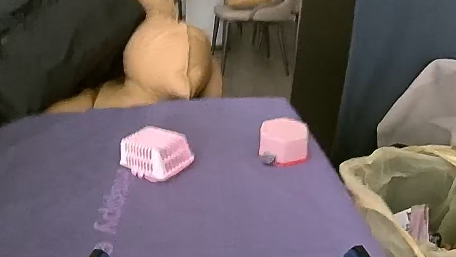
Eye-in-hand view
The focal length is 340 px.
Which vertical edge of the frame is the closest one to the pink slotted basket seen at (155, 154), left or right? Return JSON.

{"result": "left"}

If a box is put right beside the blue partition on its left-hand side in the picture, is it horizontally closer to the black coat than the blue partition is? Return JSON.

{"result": "yes"}

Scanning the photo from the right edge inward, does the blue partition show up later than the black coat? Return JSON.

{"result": "no"}

